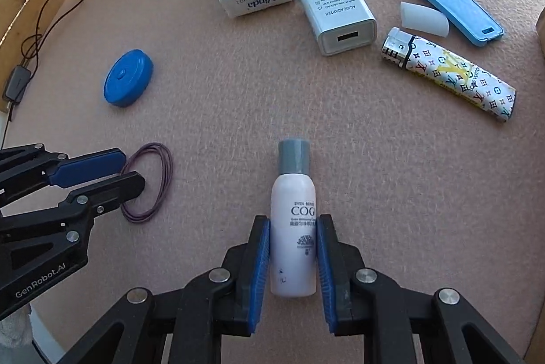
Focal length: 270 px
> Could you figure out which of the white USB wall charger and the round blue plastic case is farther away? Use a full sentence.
Measured from the camera, the farther of the white USB wall charger and the round blue plastic case is the round blue plastic case.
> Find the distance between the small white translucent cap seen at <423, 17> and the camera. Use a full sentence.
The photo places the small white translucent cap seen at <423, 17> at a depth of 13 centimetres.
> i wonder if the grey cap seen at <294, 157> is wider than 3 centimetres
Nope.
